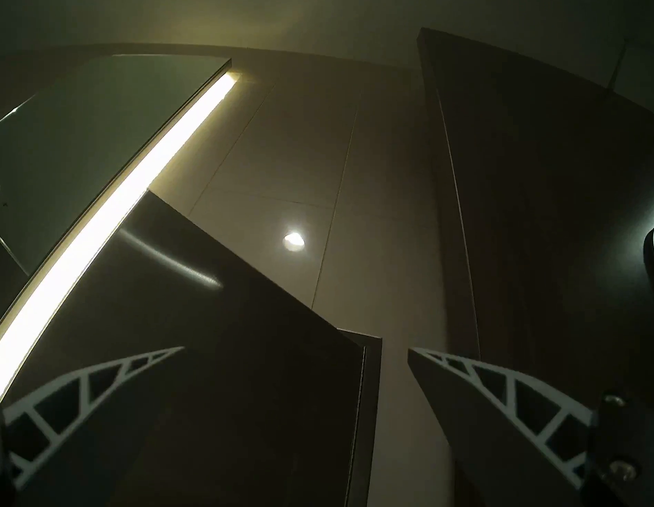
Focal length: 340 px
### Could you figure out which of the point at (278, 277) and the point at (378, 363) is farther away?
That would be the point at (278, 277).

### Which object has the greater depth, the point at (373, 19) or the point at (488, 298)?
I'd go with the point at (373, 19).

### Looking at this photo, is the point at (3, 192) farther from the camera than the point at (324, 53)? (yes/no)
no

